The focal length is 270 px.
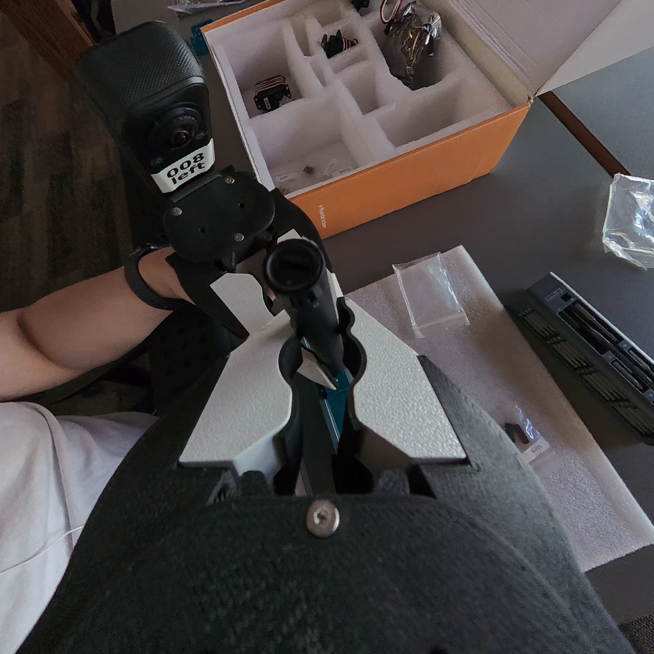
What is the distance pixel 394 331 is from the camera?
30.8 cm

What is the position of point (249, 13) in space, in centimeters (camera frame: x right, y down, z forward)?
(-10.7, -42.9, 37.6)

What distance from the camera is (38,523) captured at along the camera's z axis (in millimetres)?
229

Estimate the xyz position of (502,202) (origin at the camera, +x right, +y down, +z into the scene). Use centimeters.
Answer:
(21.7, -15.4, 33.9)

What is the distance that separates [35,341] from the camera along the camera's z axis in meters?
0.30

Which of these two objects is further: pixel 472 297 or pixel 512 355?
pixel 472 297

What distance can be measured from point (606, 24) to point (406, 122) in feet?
0.56

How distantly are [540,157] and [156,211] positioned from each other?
1.691ft

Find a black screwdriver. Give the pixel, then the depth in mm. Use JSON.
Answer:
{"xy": [311, 293], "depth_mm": 82}

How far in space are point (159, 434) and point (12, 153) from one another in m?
2.65

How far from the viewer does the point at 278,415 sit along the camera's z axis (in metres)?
0.07

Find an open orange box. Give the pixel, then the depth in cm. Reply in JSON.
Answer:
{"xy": [406, 169], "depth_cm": 29.0}

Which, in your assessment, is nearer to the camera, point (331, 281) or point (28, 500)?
point (331, 281)

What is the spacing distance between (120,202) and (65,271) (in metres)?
0.43

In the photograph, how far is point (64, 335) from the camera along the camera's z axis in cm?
30.0

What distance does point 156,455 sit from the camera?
6.5 cm

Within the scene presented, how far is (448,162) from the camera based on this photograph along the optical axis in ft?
0.99

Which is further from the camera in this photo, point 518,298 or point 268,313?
point 518,298

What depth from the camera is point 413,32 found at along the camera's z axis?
325 millimetres

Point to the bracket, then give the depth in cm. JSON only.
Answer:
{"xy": [337, 400], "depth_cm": 24.6}
